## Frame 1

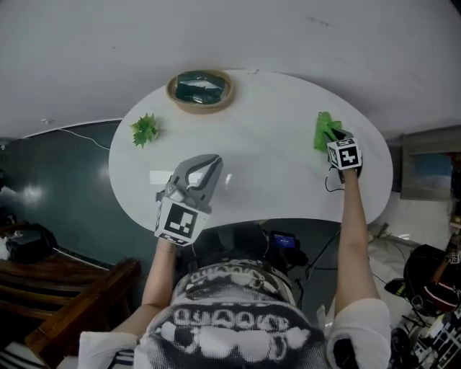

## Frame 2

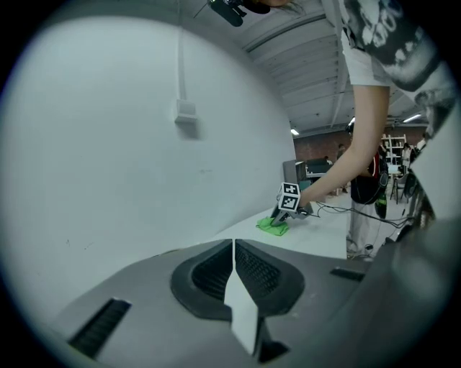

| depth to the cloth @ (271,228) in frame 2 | 45 cm |
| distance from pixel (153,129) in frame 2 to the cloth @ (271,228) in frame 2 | 64 cm |
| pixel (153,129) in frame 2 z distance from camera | 33 cm |
